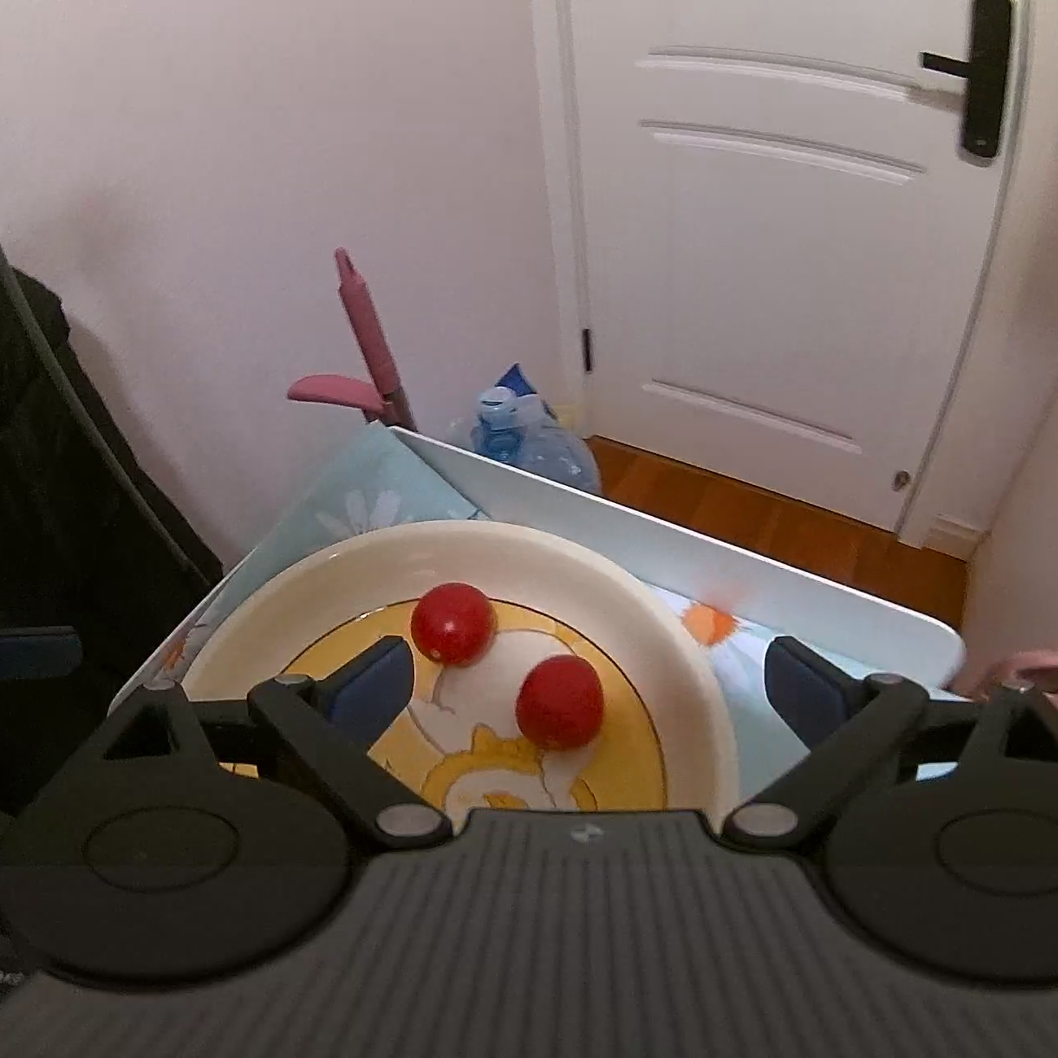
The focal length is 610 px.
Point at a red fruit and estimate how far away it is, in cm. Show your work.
Pixel: (560, 699)
Edge pixels: (517, 701), (603, 701)
Size in pixels = 603 - 517 = 86 px
True size ≈ 2.9 cm
Distance = focal length * true size / size in pixels = 610 * 2.9 / 86 = 20.6 cm
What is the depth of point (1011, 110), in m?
0.58
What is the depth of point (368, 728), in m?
0.11
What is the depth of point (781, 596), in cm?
22.2
